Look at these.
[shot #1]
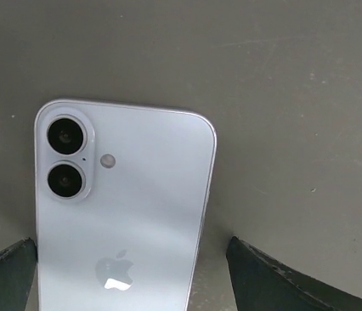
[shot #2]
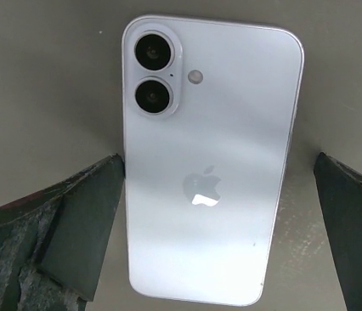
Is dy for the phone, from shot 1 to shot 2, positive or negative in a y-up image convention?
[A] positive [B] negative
[A]
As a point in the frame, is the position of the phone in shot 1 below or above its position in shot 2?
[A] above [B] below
[B]
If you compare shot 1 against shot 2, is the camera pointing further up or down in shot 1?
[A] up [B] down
[A]
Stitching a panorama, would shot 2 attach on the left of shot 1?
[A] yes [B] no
[A]
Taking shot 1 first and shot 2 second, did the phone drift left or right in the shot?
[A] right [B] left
[A]
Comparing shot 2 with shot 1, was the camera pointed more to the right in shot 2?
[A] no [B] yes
[A]
